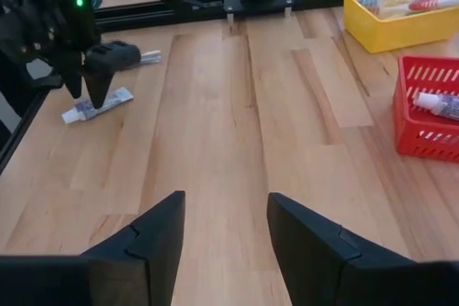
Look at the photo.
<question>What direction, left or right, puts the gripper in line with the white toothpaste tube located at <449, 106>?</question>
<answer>right</answer>
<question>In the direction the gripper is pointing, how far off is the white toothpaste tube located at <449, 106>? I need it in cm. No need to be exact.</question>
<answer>about 21 cm</answer>
